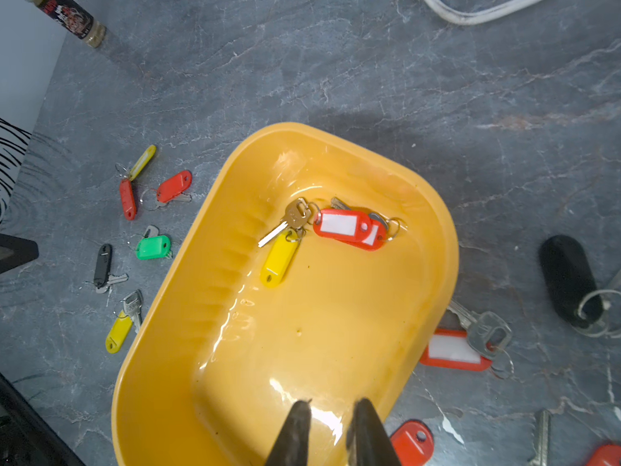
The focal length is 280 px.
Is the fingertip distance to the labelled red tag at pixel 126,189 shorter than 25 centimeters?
no
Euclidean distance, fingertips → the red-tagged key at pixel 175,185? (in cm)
29.2 centimeters, roughly.
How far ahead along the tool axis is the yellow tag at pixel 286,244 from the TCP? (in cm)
The yellow tag at pixel 286,244 is 14.7 centimeters ahead.
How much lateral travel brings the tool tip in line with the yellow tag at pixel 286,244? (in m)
About 0.040 meters to the left.
